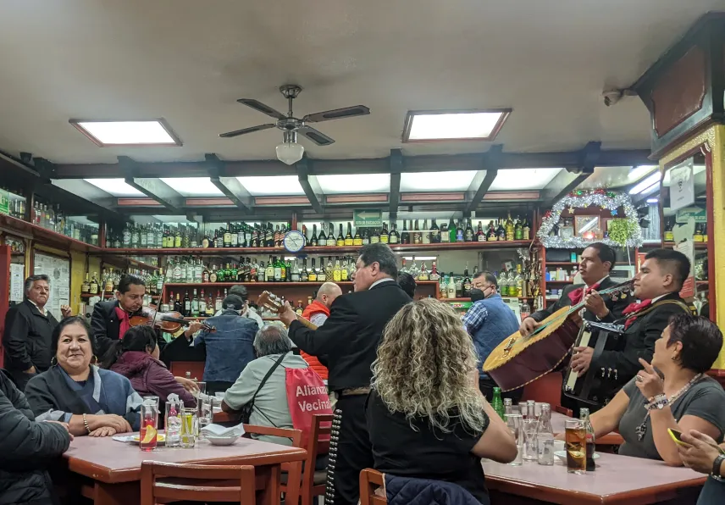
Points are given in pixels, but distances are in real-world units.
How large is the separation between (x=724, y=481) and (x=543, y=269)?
6.45 m

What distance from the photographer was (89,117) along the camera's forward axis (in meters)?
5.52

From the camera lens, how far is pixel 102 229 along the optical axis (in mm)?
8852

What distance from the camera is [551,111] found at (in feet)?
17.9

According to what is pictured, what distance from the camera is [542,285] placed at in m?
8.06

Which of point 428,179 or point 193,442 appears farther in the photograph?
point 428,179

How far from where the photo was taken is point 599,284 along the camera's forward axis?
385 centimetres

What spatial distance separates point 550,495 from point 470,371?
1.42ft

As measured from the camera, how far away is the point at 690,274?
4.05 metres

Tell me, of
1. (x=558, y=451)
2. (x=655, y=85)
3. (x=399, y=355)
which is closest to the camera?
(x=399, y=355)

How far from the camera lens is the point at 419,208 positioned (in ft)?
29.1

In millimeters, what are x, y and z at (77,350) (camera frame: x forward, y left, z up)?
(3012, 1366, -469)

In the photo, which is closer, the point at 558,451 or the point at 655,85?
the point at 558,451

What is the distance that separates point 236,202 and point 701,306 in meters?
5.83

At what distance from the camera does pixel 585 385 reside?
9.95ft

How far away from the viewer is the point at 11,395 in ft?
7.99

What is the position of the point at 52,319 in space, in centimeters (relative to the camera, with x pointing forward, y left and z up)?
(593, 293, -64)

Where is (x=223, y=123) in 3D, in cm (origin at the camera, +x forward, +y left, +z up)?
(570, 126, 117)

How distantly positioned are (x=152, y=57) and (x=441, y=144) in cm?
301

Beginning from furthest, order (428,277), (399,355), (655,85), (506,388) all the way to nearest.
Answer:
(428,277) → (655,85) → (506,388) → (399,355)

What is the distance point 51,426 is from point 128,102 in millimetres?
3435

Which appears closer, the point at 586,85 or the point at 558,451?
the point at 558,451

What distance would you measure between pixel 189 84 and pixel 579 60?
114 inches
